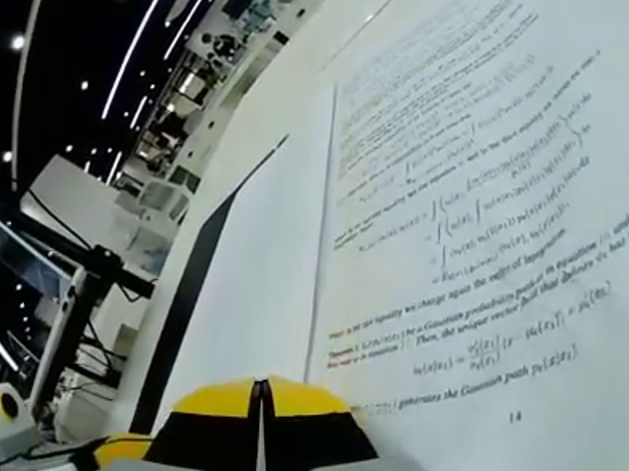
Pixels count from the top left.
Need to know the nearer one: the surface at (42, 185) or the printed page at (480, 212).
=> the printed page at (480, 212)
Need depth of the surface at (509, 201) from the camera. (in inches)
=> around 3.4 inches
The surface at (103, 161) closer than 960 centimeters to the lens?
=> yes
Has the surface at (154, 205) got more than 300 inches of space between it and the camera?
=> no
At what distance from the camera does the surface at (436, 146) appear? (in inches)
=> around 5.0 inches
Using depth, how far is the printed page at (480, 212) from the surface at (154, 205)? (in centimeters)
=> around 352.2 centimeters
